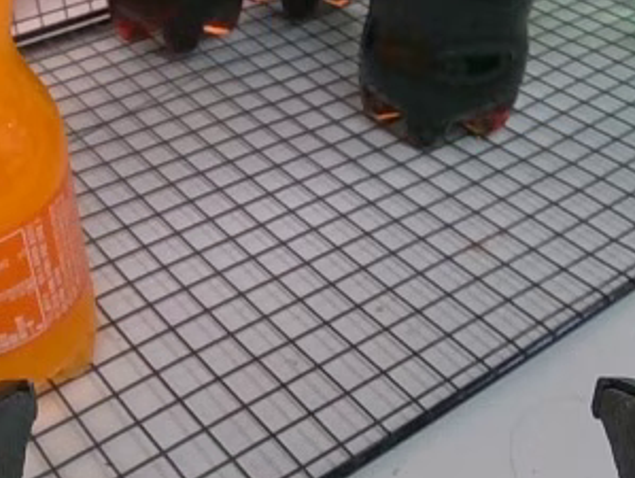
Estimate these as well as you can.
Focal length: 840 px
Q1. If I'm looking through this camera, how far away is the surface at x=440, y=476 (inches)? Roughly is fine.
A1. It's roughly 8in from the lens.

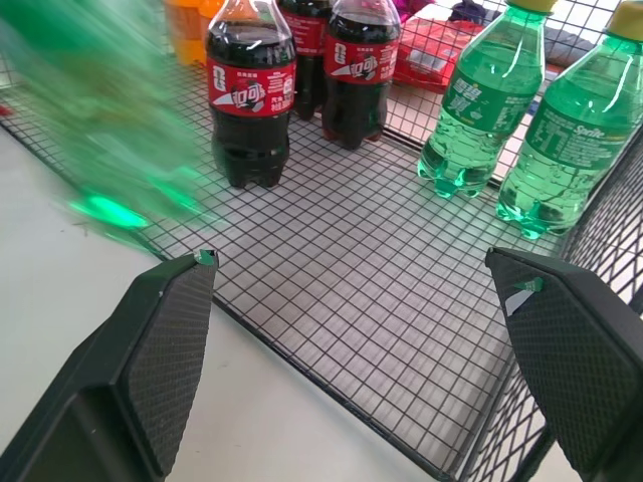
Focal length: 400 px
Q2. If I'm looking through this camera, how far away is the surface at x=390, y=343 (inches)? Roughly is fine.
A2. It's roughly 9in from the lens.

